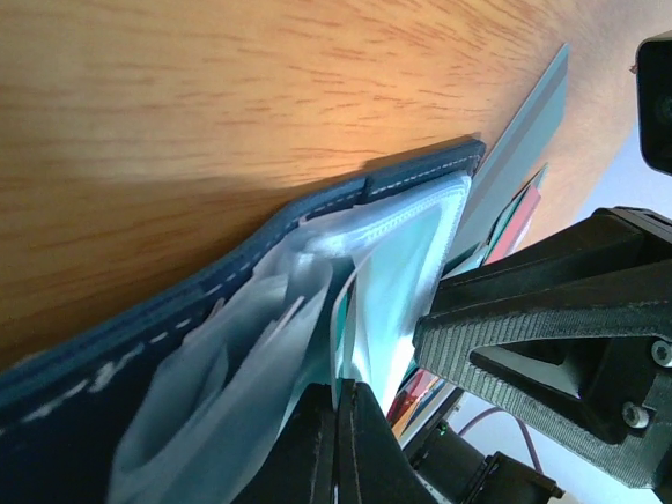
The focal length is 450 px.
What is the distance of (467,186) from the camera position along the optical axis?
4.84 inches

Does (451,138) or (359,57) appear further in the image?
(451,138)

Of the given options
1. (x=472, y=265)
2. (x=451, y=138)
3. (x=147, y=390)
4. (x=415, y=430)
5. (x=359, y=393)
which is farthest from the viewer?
(x=415, y=430)

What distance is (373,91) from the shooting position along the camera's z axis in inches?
2.91

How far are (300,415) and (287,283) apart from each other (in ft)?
0.073

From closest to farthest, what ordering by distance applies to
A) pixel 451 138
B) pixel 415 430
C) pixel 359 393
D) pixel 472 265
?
pixel 359 393, pixel 451 138, pixel 472 265, pixel 415 430

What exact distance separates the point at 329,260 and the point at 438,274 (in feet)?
0.190

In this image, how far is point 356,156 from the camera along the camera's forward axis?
0.081 m

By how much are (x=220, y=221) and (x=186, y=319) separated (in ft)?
0.048

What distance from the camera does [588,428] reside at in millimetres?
132

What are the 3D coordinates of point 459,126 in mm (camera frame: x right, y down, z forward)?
(30, -31, 111)

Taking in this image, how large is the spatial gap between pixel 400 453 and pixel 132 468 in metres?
0.038

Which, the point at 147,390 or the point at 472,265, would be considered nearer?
the point at 147,390

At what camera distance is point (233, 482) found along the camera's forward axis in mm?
84

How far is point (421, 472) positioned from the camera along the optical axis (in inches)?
19.16

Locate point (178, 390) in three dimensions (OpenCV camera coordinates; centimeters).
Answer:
(-2.3, 2.0, 6.5)

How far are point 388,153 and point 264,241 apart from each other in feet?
0.112

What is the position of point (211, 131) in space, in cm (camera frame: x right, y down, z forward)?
(-1.5, -1.4, 5.3)

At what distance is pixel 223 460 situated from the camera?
0.080m

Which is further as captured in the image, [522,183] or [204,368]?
[522,183]

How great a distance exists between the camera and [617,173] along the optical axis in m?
0.600

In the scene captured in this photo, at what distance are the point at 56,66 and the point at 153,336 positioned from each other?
36 millimetres

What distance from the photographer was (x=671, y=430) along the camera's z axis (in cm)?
12.3
